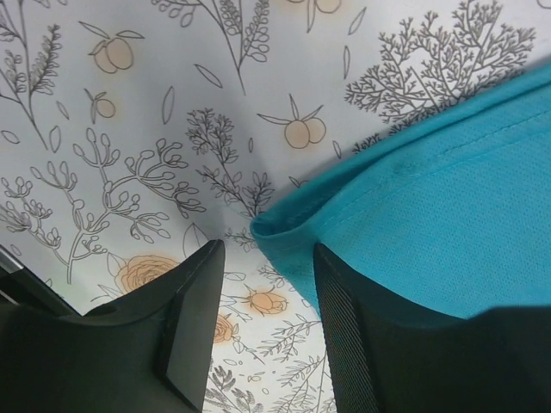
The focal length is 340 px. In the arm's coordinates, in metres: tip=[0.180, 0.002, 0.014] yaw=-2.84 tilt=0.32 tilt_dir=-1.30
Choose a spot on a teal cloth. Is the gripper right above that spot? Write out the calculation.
Teal cloth: pixel (439, 212)
Spot straight below the gripper: (265, 250)
Error right in the picture ≈ 0.071 m
Error up in the picture ≈ 0.021 m
Picture right, in the arm's axes = (cos(yaw), sin(yaw)) = (cos(-2.84), sin(-2.84)) = (-0.955, -0.297)
Picture up, in the arm's axes = (-sin(yaw), cos(yaw)) = (0.297, -0.955)
Move = error right · picture right + error up · picture up = 0.071 · (-0.955, -0.297) + 0.021 · (0.297, -0.955) = (-0.062, -0.041) m
New position = tip + move = (0.180, 0.002) + (-0.062, -0.041) = (0.118, -0.039) m
Length of the move = √((-0.062)² + (-0.041)²) = 0.074 m
Lined up (within 0.02 m)? 0.074 ≥ 0.02, so no
